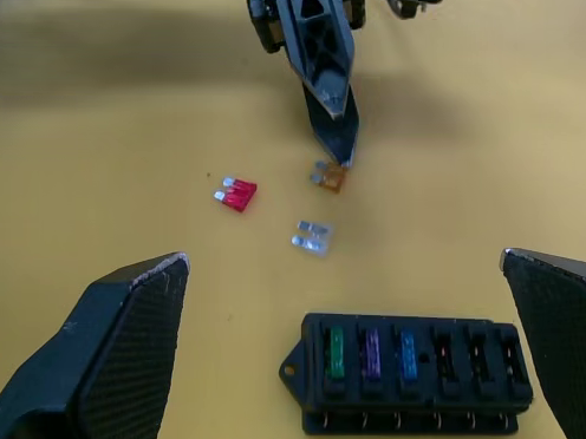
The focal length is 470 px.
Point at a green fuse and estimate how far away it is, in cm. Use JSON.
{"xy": [334, 369], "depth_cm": 17.8}
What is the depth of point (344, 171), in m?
0.27
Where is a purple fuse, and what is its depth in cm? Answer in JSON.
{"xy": [371, 369], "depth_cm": 17.9}
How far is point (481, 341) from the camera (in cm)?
19.2
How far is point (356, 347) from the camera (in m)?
0.19
